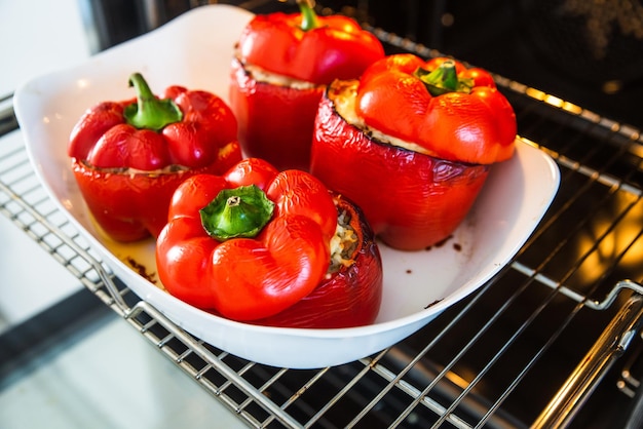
Input: The red bell pepper at column 269, row 250 and the green stem on pepper at column 237, row 212: which is the larger item? Reply in plain English.
Output: The red bell pepper, at its longest.
